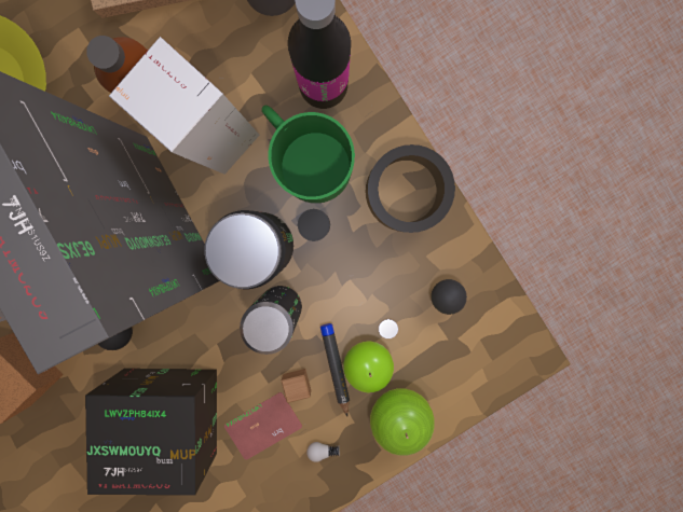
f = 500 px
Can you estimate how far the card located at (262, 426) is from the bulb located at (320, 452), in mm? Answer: It comes to 81 mm.
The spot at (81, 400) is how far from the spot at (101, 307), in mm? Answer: approx 390 mm
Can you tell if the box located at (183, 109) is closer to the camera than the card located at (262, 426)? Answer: Yes.
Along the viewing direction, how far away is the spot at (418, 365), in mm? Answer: Close to 635 mm.
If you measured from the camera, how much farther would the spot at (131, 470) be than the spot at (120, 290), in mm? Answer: By about 184 mm.
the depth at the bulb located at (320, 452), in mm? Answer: About 620 mm from the camera.
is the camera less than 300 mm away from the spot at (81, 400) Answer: No.
